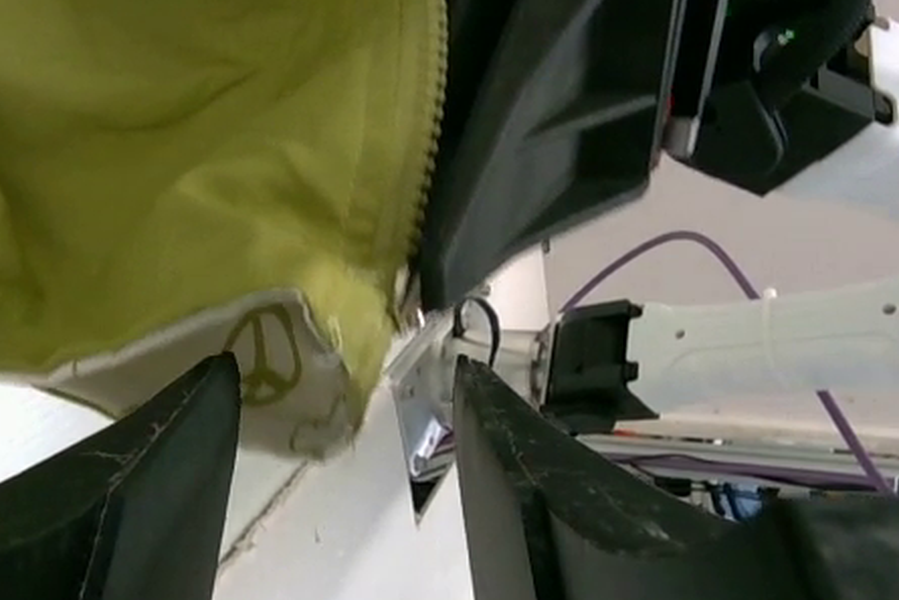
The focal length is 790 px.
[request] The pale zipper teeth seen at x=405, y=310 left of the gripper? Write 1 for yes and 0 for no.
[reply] 0
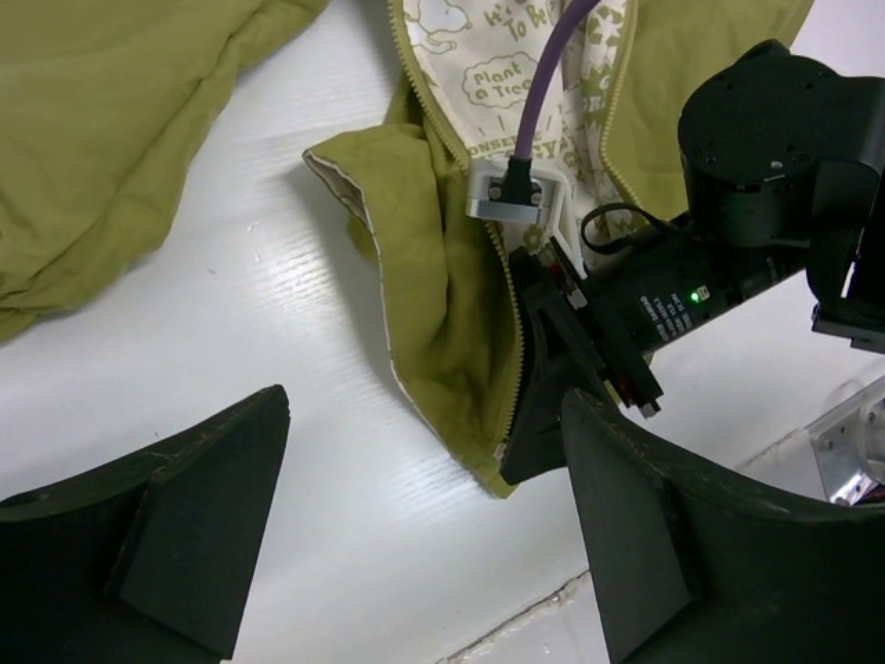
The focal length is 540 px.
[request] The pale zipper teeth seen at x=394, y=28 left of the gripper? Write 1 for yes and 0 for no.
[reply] 1
